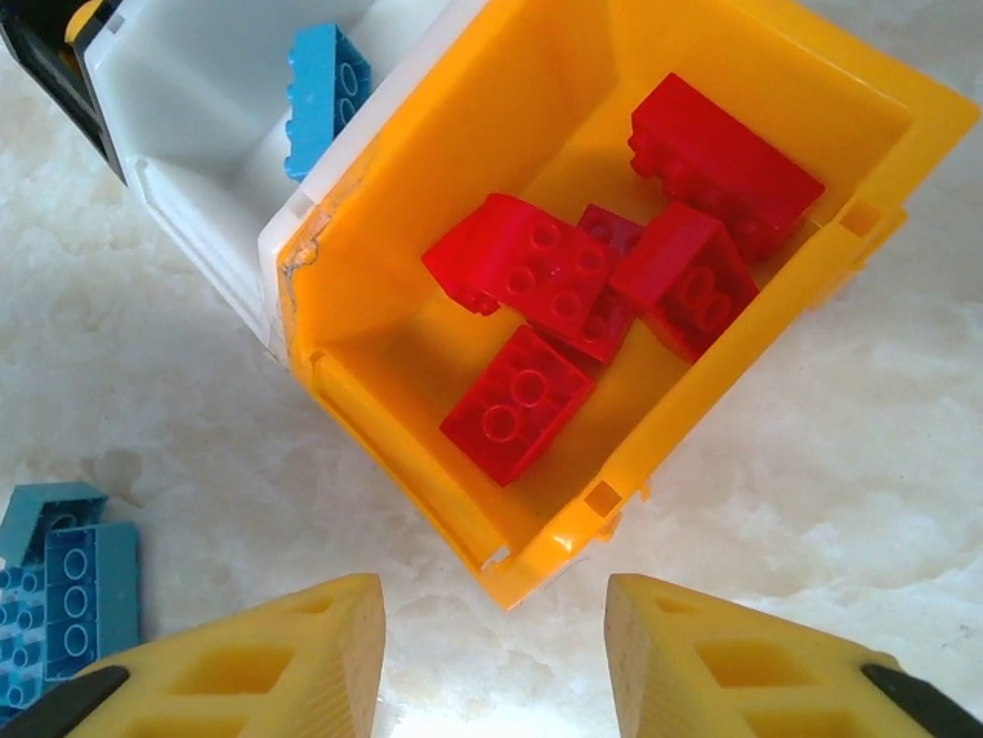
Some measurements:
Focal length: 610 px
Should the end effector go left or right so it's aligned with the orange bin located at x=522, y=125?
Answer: right
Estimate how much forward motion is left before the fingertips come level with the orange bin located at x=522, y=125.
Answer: 0.151 metres
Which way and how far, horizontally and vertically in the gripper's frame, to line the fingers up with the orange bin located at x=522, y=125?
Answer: right 0.011 metres, then up 0.060 metres
